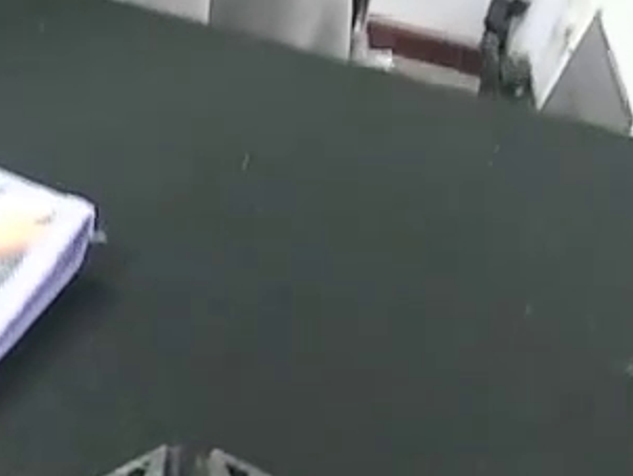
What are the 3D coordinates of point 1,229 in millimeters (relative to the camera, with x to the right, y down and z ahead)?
(-118, -3, 349)

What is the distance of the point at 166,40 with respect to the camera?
0.470 metres

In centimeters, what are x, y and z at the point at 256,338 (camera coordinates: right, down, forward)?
(-2.2, 3.7, 34.8)

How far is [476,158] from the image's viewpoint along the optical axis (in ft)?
1.481

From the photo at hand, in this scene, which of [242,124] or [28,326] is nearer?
[28,326]

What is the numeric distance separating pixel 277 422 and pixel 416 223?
0.125 m

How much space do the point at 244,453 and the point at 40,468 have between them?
0.217ft

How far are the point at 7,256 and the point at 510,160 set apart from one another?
23.6cm

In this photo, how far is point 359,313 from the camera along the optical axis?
0.368 m

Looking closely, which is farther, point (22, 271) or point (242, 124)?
point (242, 124)

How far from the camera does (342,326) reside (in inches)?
14.24

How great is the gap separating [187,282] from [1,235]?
71 millimetres

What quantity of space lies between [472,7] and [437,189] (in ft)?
5.047

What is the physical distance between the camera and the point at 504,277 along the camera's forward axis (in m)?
0.398

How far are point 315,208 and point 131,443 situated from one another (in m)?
0.142

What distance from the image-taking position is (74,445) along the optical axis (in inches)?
11.84

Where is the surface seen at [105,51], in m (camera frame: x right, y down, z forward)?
(-0.100, -0.089, 0.455)

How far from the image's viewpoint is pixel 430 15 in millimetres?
1949

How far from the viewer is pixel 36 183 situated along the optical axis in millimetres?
383

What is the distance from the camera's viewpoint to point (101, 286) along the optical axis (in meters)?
0.351
